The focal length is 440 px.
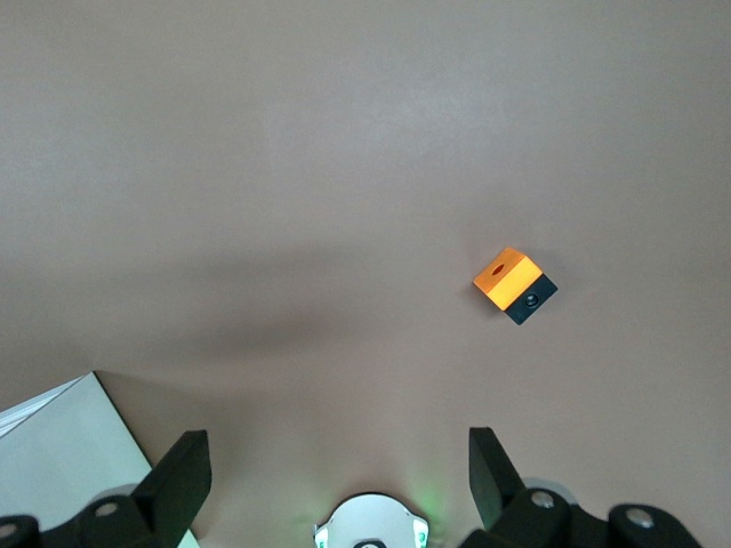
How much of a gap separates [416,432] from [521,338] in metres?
0.221

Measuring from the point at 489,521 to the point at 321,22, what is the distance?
593mm

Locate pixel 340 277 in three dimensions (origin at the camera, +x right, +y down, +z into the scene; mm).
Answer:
(-39, 3, 640)

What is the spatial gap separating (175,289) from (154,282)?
0.100 feet

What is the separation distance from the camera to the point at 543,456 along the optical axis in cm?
71.6

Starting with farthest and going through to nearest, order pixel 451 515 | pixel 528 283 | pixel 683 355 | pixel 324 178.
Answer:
pixel 451 515, pixel 683 355, pixel 324 178, pixel 528 283

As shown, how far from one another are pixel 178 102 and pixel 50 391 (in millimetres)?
474

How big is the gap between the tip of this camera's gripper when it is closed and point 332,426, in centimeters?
56.2

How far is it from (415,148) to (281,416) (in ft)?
1.471

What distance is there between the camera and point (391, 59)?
0.573 m

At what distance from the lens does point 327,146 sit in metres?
0.597

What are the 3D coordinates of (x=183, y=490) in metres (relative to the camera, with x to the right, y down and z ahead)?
(-0.055, 0.064, 0.130)

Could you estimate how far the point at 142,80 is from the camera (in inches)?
22.58

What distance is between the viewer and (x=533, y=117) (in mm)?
593

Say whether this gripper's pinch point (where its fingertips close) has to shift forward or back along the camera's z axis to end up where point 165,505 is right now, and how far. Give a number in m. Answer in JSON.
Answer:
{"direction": "back", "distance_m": 0.045}

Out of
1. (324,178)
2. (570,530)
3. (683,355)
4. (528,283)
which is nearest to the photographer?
(570,530)

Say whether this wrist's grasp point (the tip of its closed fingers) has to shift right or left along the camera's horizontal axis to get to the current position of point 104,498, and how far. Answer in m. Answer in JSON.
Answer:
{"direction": "left", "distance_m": 0.055}

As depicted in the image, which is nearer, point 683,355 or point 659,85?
point 659,85

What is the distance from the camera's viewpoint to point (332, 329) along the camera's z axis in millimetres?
658

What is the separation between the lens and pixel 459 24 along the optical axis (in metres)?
0.565

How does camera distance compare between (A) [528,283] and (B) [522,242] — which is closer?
(A) [528,283]

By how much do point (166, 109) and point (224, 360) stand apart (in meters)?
0.362

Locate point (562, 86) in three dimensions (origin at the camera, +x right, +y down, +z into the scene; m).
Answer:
(0.259, -0.253, 0.584)

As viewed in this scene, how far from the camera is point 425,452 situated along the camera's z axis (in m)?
0.710

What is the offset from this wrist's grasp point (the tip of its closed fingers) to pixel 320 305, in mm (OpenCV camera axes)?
(-59, -16, 485)

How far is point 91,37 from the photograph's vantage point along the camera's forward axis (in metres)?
0.560

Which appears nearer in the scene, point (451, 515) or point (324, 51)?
point (324, 51)
